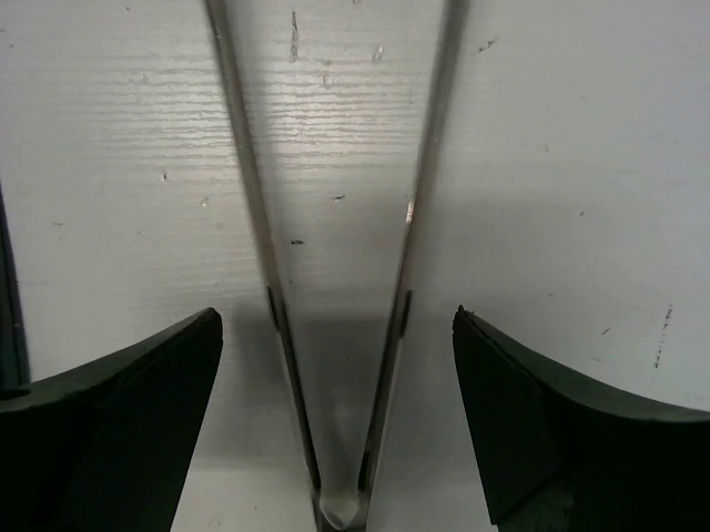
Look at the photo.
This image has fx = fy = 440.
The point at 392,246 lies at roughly 6.1 inches from the camera.
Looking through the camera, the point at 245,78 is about 5.7 inches away.
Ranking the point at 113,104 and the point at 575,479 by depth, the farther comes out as the point at 113,104.
